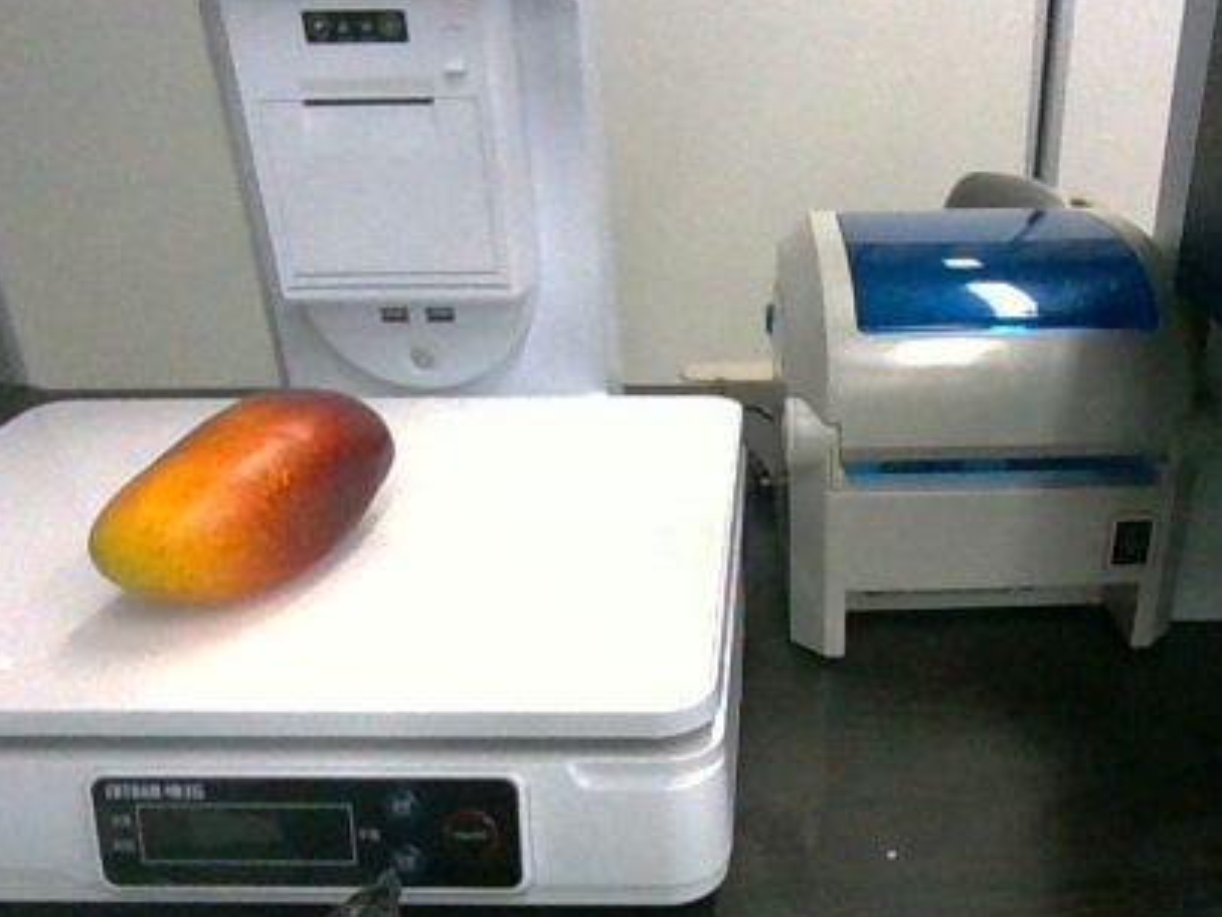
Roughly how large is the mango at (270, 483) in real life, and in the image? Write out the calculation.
True size ~ 10.8 cm
Edge pixels: (135, 596), (365, 405)
Size in pixels = sqrt((365 - 135)**2 + (596 - 405)**2) = 299 px
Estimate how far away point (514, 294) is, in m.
0.62
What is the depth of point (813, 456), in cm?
50.6
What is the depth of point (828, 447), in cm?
50.2
